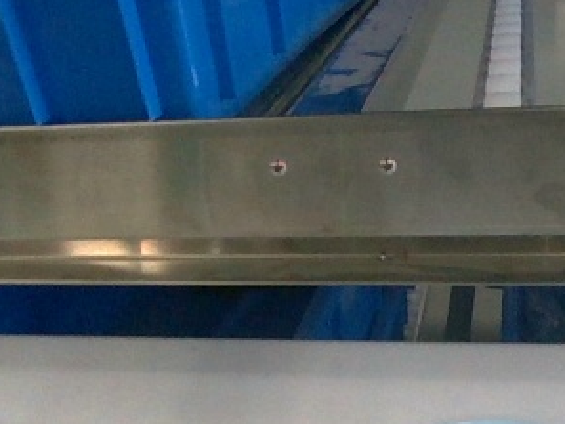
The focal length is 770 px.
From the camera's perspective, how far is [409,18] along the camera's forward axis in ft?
1.84

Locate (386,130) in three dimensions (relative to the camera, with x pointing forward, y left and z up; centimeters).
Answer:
(37.3, -5.0, 3.9)

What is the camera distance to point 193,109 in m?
0.41

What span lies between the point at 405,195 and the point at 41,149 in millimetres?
195

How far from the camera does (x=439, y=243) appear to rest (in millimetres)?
397

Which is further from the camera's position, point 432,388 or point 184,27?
point 432,388

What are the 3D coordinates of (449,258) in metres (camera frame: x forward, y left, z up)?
(0.401, -0.089, -0.025)

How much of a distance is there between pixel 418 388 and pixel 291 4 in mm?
264

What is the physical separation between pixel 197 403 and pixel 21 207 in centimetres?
15.6

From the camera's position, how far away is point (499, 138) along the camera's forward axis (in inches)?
14.10

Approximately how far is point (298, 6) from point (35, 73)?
19.5 cm

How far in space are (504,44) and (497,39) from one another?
2.3 cm

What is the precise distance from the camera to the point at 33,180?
43.9 cm

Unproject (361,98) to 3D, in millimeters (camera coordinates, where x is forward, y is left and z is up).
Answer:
(398, -40, 57)

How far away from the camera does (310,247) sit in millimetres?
418

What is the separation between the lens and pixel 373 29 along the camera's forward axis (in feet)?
1.77

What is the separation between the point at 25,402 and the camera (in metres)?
0.51

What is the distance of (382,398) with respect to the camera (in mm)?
454

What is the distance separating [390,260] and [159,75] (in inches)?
5.96
